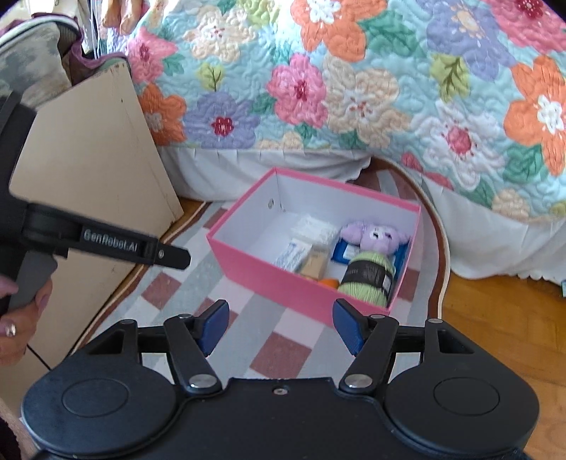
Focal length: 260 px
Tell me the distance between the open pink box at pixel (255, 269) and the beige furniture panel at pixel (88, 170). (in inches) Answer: 13.7 in
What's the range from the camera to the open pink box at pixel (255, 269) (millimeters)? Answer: 381 mm
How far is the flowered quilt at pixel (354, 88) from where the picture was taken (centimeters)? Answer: 34.0 cm
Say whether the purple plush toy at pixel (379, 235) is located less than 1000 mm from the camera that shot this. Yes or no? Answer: Yes
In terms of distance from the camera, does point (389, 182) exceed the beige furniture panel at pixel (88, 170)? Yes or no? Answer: Yes
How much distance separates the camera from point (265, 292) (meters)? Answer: 0.422 m
